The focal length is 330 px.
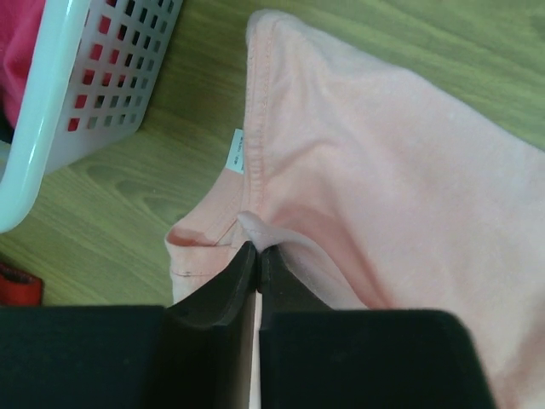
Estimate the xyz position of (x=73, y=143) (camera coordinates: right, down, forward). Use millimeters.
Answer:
(-89, -29, 146)

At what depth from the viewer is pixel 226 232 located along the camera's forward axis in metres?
0.207

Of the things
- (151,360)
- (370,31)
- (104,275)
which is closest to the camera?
(151,360)

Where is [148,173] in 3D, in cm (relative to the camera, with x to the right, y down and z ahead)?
(-8.4, -2.4, 22.3)

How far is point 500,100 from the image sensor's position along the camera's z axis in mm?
161

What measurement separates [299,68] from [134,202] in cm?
14.2

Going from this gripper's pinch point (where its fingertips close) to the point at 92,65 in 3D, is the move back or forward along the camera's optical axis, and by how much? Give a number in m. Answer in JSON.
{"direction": "back", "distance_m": 0.018}

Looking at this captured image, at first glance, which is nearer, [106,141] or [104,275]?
[106,141]

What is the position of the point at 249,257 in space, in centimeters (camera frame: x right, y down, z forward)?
(-0.9, 1.8, 12.1)

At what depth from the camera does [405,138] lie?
0.173 metres

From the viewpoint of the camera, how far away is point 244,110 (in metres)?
0.197

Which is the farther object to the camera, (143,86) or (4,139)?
(143,86)

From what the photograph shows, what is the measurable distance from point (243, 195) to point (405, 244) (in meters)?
0.097

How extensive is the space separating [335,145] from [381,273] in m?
0.077

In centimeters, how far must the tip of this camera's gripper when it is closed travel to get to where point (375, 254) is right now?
7.5

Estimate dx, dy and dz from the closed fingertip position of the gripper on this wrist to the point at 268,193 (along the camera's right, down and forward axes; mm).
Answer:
(3, -27, 45)

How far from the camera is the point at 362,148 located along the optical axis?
0.583 feet

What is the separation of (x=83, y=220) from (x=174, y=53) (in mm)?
139

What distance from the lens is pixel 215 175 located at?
210 millimetres

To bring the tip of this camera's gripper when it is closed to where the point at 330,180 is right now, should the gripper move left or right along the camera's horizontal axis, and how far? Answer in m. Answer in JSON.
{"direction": "right", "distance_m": 0.037}

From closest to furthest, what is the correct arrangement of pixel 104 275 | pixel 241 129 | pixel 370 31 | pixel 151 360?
pixel 151 360 → pixel 370 31 → pixel 241 129 → pixel 104 275

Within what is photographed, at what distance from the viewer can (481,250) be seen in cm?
17.6

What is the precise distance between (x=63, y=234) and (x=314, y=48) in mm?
225

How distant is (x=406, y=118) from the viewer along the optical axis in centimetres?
17.1

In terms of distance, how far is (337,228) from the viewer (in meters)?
0.191

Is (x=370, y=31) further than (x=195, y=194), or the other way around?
(x=195, y=194)

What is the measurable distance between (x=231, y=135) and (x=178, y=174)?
4.5 cm
